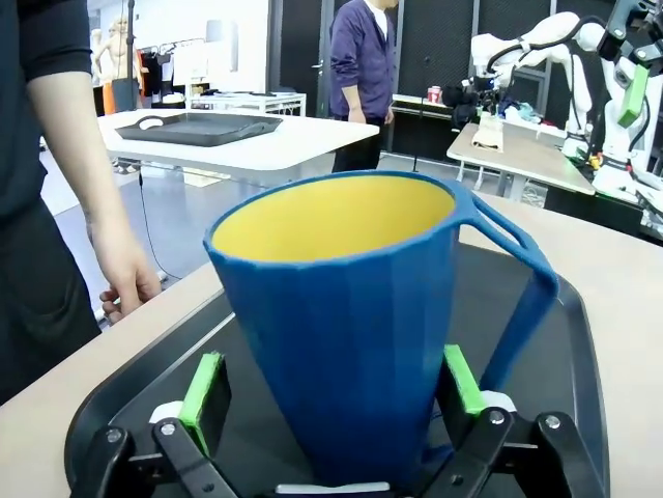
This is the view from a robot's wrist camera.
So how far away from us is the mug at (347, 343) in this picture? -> 92 mm
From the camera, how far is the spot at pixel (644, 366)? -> 213 mm
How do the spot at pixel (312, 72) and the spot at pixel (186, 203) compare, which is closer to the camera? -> the spot at pixel (186, 203)
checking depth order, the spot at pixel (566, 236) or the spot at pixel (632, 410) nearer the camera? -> the spot at pixel (632, 410)
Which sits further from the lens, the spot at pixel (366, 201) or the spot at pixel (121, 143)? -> the spot at pixel (121, 143)
